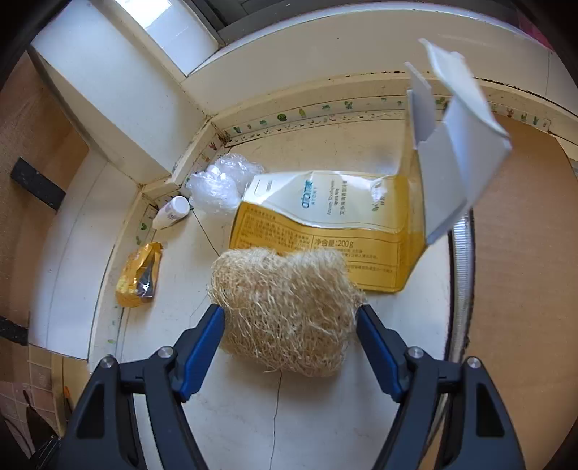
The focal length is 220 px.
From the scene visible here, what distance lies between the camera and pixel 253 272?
0.351ft

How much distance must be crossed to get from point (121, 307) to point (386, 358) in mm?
304

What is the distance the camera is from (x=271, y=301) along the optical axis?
0.333 feet

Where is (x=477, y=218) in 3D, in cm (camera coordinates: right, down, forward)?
(11.9, -1.8, 10.3)

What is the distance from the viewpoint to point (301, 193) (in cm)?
15.5

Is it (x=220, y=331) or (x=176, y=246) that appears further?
(x=176, y=246)

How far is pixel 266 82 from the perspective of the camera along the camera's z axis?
195 mm

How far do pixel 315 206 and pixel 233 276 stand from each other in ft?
0.254

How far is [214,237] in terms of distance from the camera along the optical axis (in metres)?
0.204

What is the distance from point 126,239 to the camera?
23.6 centimetres

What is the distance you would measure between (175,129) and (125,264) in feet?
0.602

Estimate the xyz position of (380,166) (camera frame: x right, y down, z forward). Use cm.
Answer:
(7.4, -6.5, 16.0)

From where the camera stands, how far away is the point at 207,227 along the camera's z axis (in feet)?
0.701

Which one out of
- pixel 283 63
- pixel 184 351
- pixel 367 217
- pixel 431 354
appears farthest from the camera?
pixel 283 63

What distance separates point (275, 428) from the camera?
111 millimetres

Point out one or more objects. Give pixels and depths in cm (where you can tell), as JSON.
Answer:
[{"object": "small white dropper bottle", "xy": [171, 213], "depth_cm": 22.0}, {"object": "crumpled yellow snack wrapper", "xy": [139, 274], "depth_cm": 19.5}, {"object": "tan loofah scrubber", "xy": [285, 311], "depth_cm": 10.0}, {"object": "crumpled clear plastic wrap", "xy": [224, 184]}]

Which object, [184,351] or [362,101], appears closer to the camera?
[184,351]

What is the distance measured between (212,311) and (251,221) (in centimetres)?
6.4
